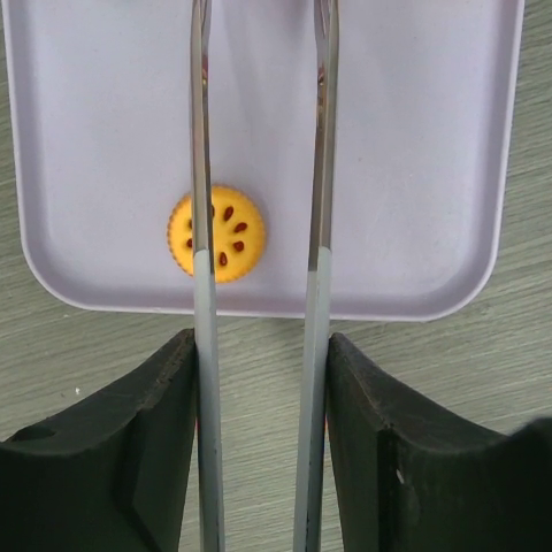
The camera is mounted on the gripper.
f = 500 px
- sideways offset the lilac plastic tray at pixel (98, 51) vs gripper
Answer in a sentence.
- The side offset from the fingertips to the lilac plastic tray works out to 3 inches left.
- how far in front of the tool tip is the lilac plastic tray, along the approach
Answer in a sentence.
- In the gripper's forward direction, the gap from the tips to the lilac plastic tray measures 6 inches.
